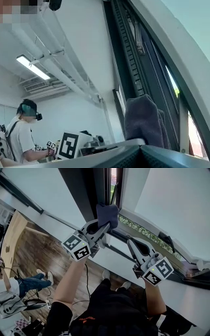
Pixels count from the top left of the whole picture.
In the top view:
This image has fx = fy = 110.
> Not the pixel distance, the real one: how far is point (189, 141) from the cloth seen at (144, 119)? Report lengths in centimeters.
roughly 15 cm
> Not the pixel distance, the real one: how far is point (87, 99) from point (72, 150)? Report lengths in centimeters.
roughly 279 cm
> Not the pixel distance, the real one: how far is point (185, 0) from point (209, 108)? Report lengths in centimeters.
roughly 27 cm
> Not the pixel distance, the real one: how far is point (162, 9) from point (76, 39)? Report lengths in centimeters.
roughly 61 cm
